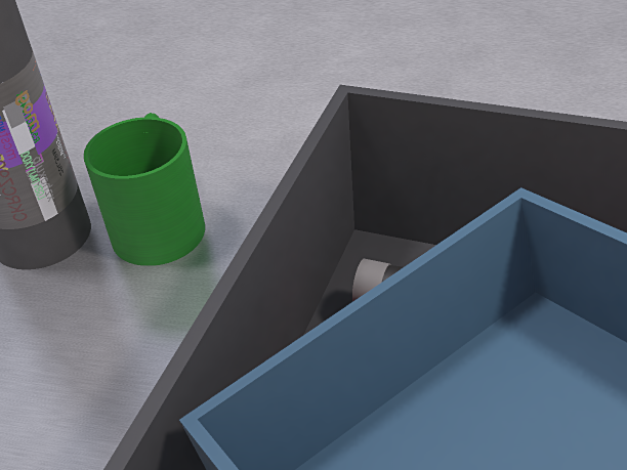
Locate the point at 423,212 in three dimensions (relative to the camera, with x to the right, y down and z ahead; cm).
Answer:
(7.6, -1.6, 57.0)

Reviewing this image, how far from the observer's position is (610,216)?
51.8 cm

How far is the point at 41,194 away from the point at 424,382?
302 millimetres

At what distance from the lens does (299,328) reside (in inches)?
20.52

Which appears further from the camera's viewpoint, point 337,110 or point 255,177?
point 255,177

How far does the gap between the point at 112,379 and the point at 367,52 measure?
424 mm

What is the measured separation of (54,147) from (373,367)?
0.953ft

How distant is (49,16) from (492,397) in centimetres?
70.4

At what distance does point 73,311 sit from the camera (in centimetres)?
56.6

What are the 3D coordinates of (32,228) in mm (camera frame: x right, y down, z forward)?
(-199, -4, 578)

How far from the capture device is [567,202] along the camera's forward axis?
523mm

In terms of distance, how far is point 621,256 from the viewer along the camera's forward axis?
37.7 cm

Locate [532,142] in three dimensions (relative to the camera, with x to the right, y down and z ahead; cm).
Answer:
(13.2, -5.6, 50.3)

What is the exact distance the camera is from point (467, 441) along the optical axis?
38.6 cm

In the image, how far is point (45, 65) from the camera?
0.826m

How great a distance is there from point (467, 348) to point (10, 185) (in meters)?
0.321

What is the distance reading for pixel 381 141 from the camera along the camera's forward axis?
0.542 meters

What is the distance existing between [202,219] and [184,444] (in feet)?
0.829

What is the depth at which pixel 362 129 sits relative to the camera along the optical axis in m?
0.541
